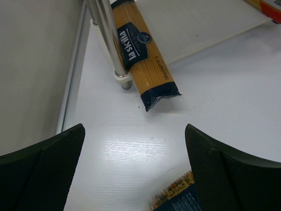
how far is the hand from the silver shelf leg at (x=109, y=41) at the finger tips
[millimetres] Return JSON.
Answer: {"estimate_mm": 178}
